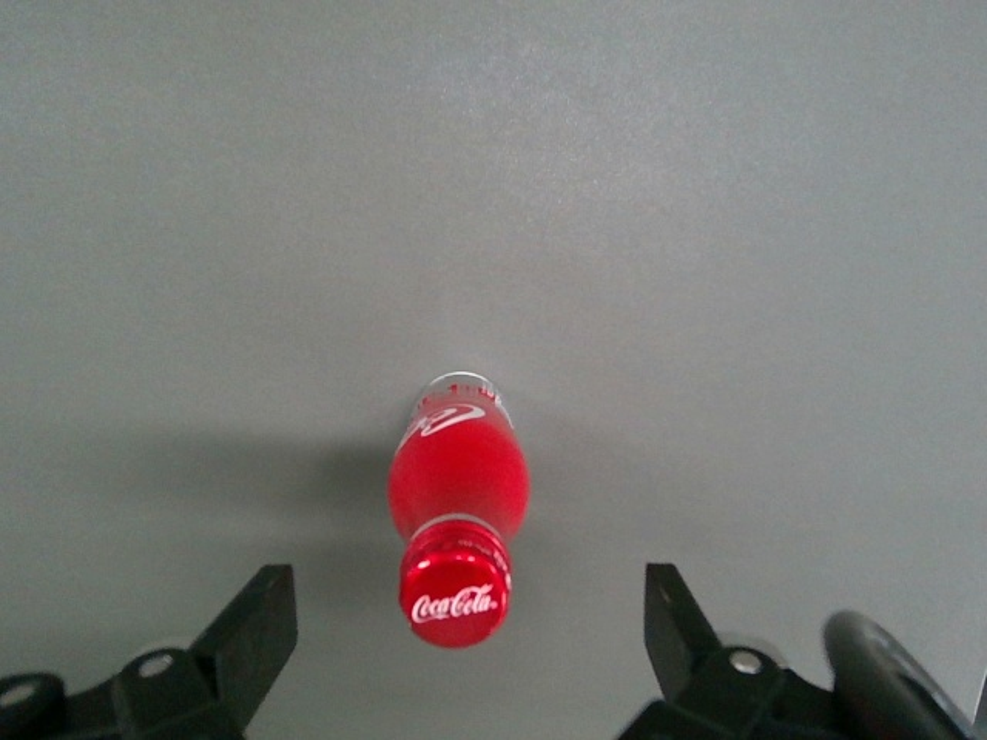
Input: What horizontal-and-vertical displacement aligns the gripper with the coke bottle?
Output: 0.3 centimeters left, 1.9 centimeters up.
Input: How much more forward travel do the fingers need to be level with the coke bottle?
Output: 1.6 centimeters.
